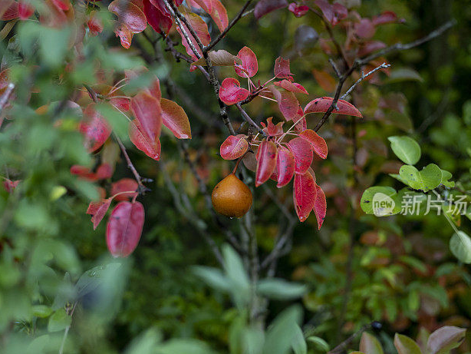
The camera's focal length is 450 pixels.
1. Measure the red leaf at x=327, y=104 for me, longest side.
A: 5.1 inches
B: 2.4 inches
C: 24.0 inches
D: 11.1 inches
B
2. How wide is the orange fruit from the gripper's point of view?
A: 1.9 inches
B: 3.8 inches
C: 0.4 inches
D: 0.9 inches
A
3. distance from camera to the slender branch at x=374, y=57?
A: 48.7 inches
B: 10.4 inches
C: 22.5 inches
C
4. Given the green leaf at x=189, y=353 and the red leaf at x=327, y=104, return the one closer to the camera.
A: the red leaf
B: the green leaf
B
